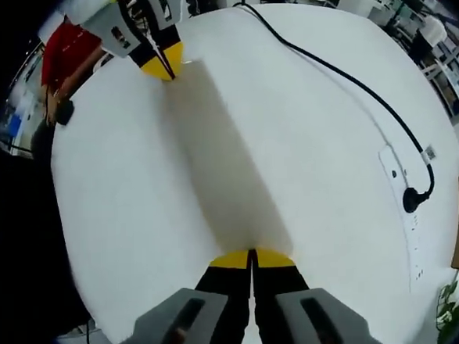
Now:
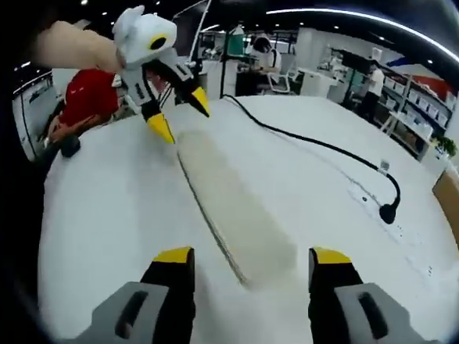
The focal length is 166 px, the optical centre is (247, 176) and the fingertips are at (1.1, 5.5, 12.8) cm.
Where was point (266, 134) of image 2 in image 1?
[291, 56]
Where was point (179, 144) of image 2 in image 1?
[177, 82]
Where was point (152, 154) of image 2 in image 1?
[148, 102]
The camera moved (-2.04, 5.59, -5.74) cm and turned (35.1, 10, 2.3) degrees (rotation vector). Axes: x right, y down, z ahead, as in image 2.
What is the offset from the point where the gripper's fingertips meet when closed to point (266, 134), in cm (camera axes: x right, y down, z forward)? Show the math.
Same point in image 1: (291, 56)
Lens distortion: too large to triangulate
Depth ≈ 34.4 cm
Right of the camera ≈ 3.9 cm
Down from the camera ≈ -9.1 cm
Offset = (right, down, depth) - fingertips = (3.9, -9.1, 34.4) - (1.1, 5.5, 12.8) = (2.8, -14.6, 21.6) cm
Between the fingers? no
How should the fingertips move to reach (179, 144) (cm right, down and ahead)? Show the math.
Same point in image 1: (177, 82)
Lens distortion: too large to triangulate
Depth ≈ 28.2 cm
Right of the camera ≈ -12.6 cm
Down from the camera ≈ -6.0 cm
Offset = (right, down, depth) - fingertips = (-12.6, -6.0, 28.2) - (1.1, 5.5, 12.8) = (-13.7, -11.5, 15.4) cm
Between the fingers? no
